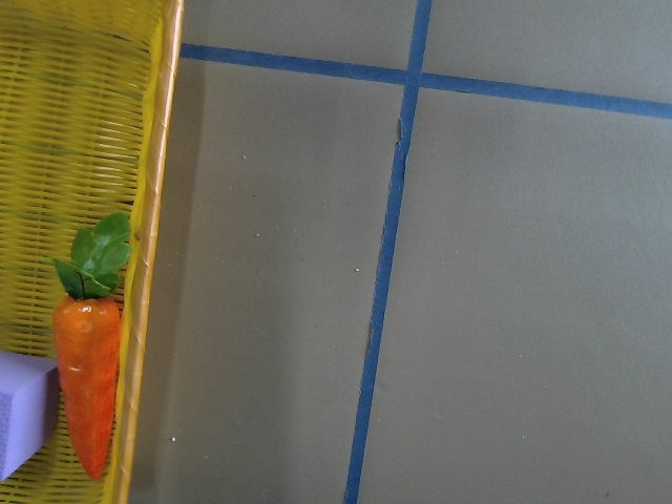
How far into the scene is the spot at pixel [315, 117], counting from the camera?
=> 34.6 centimetres.
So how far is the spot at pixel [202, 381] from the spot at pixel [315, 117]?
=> 21.5 centimetres.
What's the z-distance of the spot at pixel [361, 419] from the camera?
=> 36.9 centimetres.
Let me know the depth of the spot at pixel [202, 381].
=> 36.9 centimetres.
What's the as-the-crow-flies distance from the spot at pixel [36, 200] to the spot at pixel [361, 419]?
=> 28.7 centimetres.
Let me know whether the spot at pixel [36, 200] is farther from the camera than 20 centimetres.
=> Yes.
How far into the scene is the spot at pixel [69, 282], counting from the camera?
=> 32.6 centimetres.
